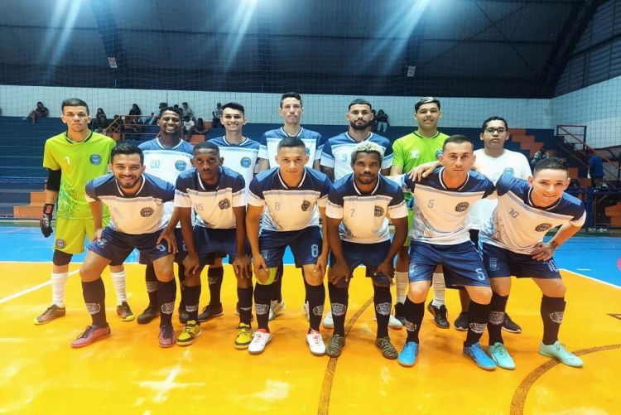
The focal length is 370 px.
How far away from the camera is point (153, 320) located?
3660mm

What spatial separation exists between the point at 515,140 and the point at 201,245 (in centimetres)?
1629

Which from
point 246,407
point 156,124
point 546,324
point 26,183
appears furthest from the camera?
point 156,124

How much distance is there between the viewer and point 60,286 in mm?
3736

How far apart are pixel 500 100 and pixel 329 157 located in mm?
15426

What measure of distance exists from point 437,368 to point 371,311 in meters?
1.24

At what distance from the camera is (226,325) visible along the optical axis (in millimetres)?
3570

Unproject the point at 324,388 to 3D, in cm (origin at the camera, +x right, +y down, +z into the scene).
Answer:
(9, 123, 249)

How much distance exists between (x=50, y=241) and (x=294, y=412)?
811 cm

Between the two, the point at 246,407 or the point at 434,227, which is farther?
the point at 434,227

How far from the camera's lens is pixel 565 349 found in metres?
2.96

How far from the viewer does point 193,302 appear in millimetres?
3328

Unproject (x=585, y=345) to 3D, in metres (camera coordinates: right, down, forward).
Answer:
(2.41, 1.21, 3.21)

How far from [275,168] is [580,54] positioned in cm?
1727

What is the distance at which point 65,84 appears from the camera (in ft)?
51.2

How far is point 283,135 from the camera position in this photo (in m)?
3.86

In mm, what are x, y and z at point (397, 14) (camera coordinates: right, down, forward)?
(3509, -7750, 14688)

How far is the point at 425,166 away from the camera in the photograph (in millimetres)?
2992

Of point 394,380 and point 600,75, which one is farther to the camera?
point 600,75

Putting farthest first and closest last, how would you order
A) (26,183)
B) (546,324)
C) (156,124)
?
1. (156,124)
2. (26,183)
3. (546,324)

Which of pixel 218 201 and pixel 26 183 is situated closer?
pixel 218 201

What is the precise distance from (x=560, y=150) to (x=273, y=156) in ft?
49.6

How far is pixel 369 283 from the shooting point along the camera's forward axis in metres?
4.98
